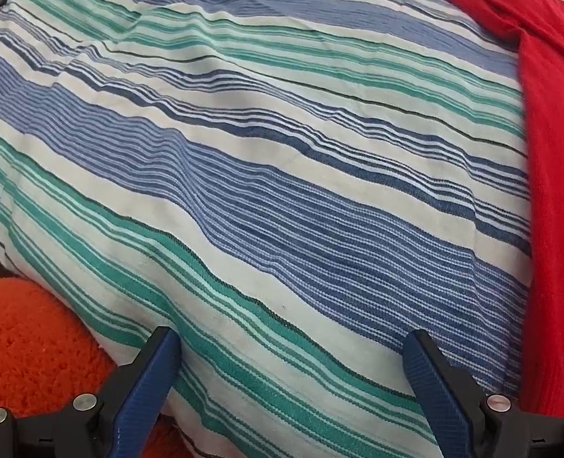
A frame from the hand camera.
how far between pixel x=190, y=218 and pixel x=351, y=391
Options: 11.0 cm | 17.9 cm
11.0 cm
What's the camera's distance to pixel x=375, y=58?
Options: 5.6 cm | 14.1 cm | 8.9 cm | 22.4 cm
22.4 cm
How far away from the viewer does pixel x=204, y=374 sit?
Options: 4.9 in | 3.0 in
4.9 in
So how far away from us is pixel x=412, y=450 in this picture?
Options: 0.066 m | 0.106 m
0.106 m
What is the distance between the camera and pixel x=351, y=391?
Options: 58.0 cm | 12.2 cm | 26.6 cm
12.2 cm
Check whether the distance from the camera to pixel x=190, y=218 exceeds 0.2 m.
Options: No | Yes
No
